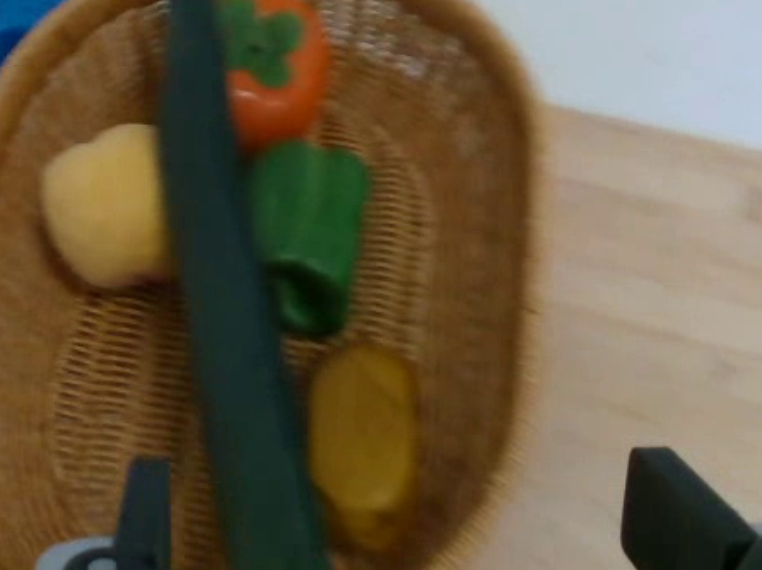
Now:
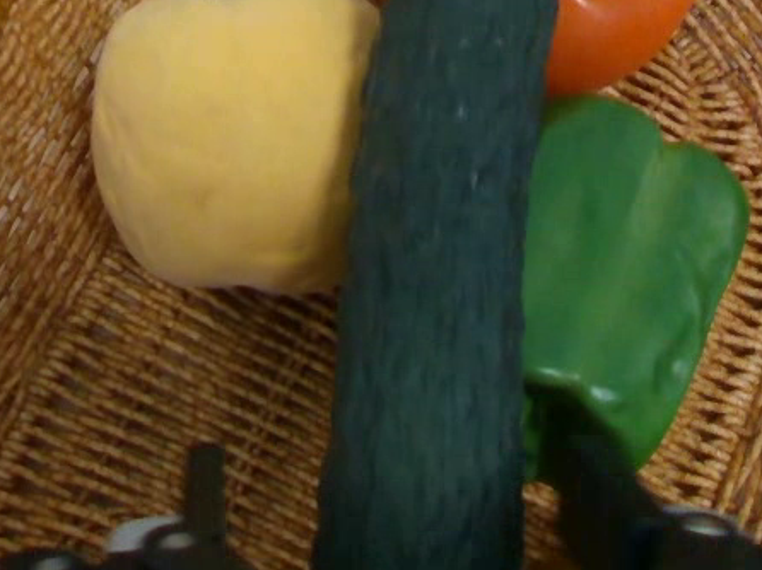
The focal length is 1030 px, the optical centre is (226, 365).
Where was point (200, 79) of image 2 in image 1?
[88, 180]
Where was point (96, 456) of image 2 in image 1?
[101, 393]
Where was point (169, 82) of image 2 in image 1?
[75, 186]
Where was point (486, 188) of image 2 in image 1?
[217, 180]
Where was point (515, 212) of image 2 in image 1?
[233, 187]
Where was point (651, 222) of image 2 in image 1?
[316, 184]
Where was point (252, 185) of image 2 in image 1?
[125, 219]
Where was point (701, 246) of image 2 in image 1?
[344, 188]
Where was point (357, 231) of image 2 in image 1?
[172, 216]
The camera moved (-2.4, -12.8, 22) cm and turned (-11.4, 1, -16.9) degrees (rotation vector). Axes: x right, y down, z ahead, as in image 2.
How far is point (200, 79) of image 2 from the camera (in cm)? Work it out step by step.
In image 1: (88, 180)
Lens distortion: small
Corrected for the turn = (88, 180) rotated by (11.4, -1, 16.9) degrees = (156, -78)
Disparity in y = -78 - 79 = -157 px
Pixels from centre = -78 - 365 = -443 px
Depth = (focal length · move down - pixels from centre · move ahead) / disparity = (1030 · (-12.8) - (-443) · 22) / (-157) = (-13184 - (-9746)) / (-157) = -3438 / (-157) = 21.9 cm
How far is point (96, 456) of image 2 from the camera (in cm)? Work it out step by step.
In image 1: (101, 393)
Lens distortion: small
Corrected for the turn = (101, 393) rotated by (11.4, -1, 16.9) degrees = (108, 148)
Disparity in y = 148 - 456 = -308 px
Pixels from centre = 148 - 365 = -217 px
Depth = (focal length · move down - pixels from centre · move ahead) / disparity = (1030 · (-12.8) - (-217) · 22) / (-308) = (-13184 - (-4774)) / (-308) = -8410 / (-308) = 27.3 cm
